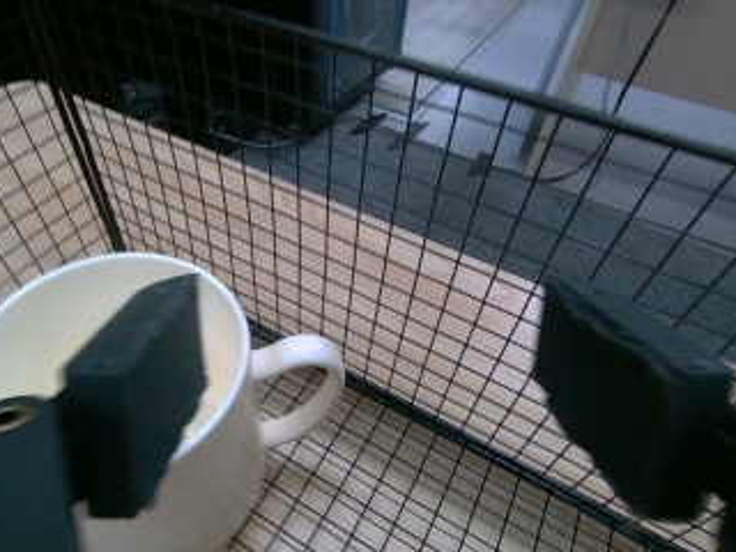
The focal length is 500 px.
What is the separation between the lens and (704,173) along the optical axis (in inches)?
56.93

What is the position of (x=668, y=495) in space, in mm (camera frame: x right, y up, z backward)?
(37, -27, -65)

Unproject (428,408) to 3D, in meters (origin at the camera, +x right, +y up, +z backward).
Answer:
(0.029, -0.064, -0.245)

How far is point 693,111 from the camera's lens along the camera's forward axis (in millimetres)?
1281

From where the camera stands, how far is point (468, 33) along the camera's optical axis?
2137mm

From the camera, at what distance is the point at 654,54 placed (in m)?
1.205

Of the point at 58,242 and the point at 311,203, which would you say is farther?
the point at 311,203

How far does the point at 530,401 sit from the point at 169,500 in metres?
0.181

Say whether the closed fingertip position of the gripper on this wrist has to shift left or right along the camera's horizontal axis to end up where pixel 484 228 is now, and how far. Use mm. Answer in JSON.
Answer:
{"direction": "right", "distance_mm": 268}

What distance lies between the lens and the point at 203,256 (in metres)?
0.304

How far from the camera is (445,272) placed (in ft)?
1.026

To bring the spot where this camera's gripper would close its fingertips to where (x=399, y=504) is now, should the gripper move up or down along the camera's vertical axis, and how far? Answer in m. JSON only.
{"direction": "down", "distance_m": 0.090}

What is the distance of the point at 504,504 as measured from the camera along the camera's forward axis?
21.7 centimetres

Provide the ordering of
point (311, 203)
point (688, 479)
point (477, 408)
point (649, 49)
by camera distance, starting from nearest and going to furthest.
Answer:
point (688, 479)
point (477, 408)
point (311, 203)
point (649, 49)

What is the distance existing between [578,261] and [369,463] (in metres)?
1.008

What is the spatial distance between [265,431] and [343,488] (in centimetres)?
4.4

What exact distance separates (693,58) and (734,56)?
7.4 cm

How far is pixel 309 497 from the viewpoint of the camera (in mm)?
208

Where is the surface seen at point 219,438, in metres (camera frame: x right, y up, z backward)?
(-0.041, -0.045, -0.135)

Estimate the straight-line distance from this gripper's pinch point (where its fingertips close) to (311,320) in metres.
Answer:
0.168

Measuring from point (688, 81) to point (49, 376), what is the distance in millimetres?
1444

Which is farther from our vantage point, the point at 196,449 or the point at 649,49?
the point at 649,49

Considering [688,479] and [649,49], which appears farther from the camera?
[649,49]

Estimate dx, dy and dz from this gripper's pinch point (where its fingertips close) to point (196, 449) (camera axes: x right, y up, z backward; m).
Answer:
(-0.044, -0.038, -0.013)

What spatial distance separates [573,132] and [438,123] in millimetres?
388

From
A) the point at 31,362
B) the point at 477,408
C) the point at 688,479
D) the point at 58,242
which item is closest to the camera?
the point at 688,479

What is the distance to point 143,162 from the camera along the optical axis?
36.4 centimetres
